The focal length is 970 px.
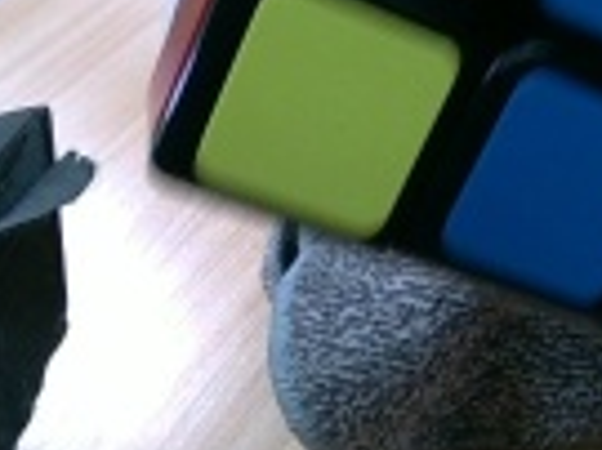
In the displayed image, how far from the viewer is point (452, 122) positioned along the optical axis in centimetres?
8.6

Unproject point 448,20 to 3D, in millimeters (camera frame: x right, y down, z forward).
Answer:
(13, -18, 83)

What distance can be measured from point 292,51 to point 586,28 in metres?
0.03

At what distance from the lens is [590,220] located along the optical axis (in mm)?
89

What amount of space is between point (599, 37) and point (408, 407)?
0.11 m

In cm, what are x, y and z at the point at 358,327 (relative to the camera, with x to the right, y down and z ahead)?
(1.1, 1.9, 18.2)

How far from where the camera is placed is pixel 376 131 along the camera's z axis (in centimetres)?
8.7

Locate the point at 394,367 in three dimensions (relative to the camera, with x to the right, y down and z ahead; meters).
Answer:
(0.017, 0.026, 0.180)

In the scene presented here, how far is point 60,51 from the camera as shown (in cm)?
43.4

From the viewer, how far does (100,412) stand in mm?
254

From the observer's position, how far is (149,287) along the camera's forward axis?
28.5cm

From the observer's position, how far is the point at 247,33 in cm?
8.4

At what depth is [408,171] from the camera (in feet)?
0.29

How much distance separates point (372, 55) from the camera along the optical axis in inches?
3.32
